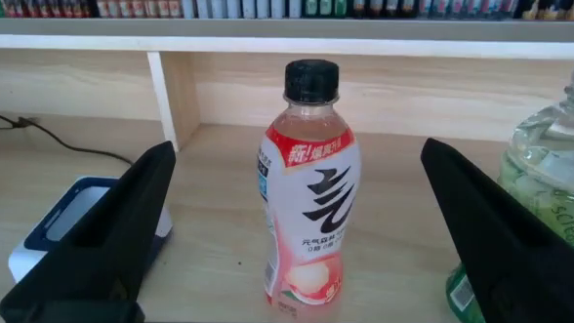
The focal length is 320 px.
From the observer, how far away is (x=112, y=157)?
49.6cm

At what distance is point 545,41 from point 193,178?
1.486 ft

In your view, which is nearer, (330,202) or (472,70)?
(330,202)

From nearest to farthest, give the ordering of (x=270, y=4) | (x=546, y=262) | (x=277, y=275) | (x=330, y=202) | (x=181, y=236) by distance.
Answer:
(x=546, y=262) < (x=330, y=202) < (x=277, y=275) < (x=181, y=236) < (x=270, y=4)

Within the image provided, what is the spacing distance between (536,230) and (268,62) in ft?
1.475

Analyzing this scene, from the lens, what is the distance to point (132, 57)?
507 mm

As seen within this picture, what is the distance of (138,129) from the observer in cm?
55.3

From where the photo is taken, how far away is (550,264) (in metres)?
0.072

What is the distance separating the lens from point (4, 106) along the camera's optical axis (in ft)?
1.972

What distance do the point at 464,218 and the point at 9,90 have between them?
756 mm

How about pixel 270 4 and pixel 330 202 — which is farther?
pixel 270 4

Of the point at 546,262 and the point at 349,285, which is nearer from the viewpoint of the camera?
the point at 546,262

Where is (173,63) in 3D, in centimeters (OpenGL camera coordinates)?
(-16.3, 14.0, -45.5)

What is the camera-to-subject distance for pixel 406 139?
0.528m

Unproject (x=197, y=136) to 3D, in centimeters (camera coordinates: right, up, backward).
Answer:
(-15.0, 4.2, -53.7)

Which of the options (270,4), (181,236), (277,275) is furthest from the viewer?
(270,4)

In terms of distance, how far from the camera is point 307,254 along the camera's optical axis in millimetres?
238

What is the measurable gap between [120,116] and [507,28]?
23.82 inches

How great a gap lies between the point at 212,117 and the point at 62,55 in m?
0.265

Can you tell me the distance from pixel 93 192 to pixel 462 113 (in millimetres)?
515

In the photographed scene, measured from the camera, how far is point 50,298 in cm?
6.1

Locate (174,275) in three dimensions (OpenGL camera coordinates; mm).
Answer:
(-114, -116, -320)

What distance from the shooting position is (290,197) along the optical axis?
205 millimetres
